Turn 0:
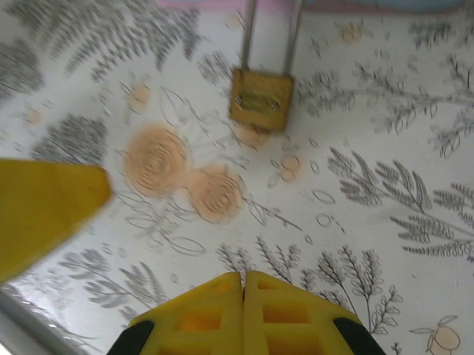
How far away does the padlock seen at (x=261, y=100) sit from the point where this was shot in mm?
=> 135
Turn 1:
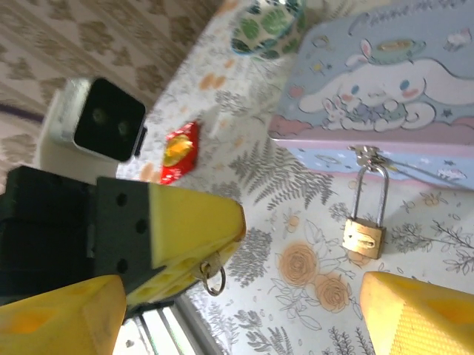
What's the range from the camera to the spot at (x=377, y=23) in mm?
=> 231
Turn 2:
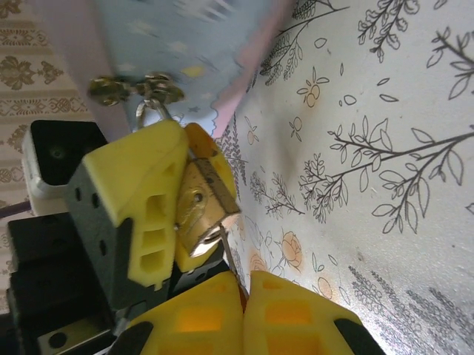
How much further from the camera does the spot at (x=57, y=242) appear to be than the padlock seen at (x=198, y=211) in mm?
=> 30
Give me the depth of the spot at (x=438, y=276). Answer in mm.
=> 65
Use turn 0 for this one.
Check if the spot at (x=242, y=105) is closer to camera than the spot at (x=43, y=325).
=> yep
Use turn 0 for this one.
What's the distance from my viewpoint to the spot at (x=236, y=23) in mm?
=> 162
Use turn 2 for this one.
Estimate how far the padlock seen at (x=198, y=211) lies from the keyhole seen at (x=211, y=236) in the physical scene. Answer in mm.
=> 11
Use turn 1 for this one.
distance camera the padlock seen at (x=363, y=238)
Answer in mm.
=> 226
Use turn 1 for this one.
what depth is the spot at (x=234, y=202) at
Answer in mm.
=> 126
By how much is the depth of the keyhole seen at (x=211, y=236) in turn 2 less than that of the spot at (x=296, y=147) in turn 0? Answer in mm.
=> 40
